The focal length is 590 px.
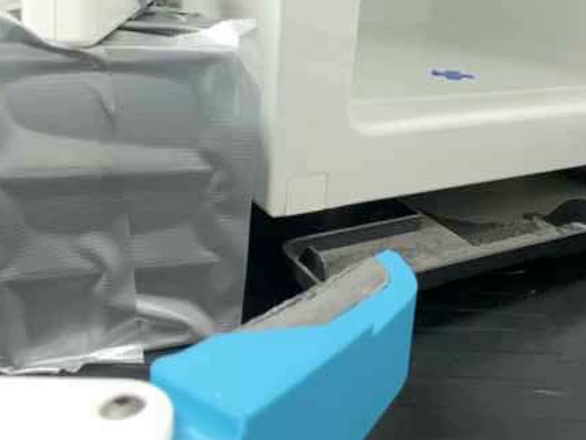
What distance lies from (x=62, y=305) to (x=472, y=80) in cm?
25.5

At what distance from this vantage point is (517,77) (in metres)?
0.363

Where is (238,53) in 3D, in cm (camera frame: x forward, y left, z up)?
(18.5, 1.7, 5.3)

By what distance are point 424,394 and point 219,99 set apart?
122mm

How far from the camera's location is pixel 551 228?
0.280 metres

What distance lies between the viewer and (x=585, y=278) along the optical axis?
0.281 meters

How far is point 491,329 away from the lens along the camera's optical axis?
0.241 m

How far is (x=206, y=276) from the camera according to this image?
217mm

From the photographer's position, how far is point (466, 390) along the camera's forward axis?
0.687 ft

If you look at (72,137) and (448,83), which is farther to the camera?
(448,83)

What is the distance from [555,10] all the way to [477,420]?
0.345m

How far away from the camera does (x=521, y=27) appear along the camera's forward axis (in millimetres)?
452

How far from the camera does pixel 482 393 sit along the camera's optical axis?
20.9 cm

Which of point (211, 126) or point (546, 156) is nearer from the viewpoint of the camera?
point (211, 126)

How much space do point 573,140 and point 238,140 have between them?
19.9 centimetres

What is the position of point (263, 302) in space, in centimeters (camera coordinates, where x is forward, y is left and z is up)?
(24.8, 1.2, -3.4)

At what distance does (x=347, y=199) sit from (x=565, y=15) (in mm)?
284

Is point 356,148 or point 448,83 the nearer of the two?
point 356,148

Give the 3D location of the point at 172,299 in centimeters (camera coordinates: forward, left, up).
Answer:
(21.7, 4.3, -2.9)

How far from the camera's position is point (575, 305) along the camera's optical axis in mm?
259

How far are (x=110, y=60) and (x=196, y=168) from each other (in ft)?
0.143
